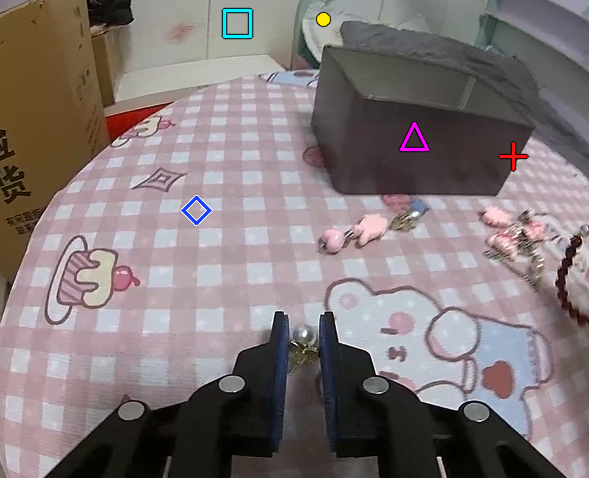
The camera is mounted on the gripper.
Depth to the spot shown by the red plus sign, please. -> 19.1 centimeters
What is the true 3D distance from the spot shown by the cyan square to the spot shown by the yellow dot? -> 35.6 centimeters
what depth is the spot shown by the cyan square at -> 111.4 centimeters
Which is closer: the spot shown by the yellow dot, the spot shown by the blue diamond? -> the spot shown by the blue diamond
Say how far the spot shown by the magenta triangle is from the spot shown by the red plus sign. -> 9.0 centimeters
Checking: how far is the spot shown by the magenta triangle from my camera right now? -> 17.2 centimeters
